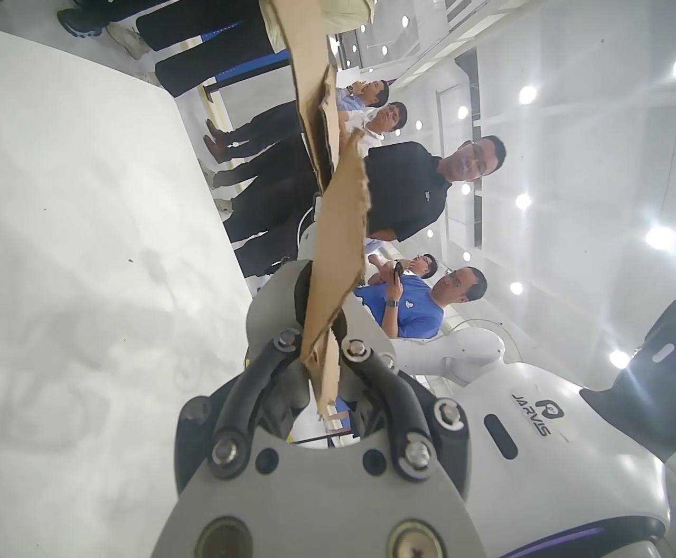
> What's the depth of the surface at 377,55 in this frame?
The camera is 470.6 cm from the surface at 377,55.
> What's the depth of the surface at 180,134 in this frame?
The camera is 53.8 cm from the surface at 180,134.
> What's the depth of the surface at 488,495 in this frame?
The camera is 32.0 cm from the surface at 488,495.
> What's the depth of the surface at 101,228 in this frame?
The camera is 28.9 cm from the surface at 101,228.
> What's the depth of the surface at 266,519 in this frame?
The camera is 4.8 cm from the surface at 266,519.
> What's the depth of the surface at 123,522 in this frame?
The camera is 22.3 cm from the surface at 123,522.
